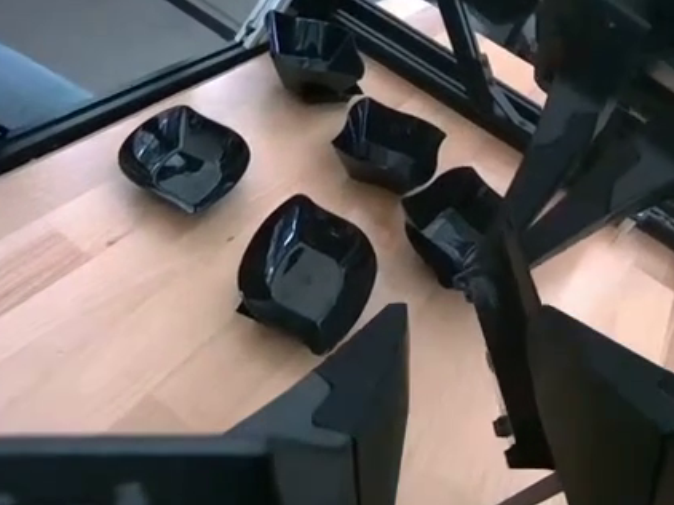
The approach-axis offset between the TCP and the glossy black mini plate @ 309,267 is 10.7 inches.
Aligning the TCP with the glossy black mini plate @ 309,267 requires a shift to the left.
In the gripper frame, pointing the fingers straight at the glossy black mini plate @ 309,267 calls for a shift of 3.6 inches to the left and 4.0 inches down.
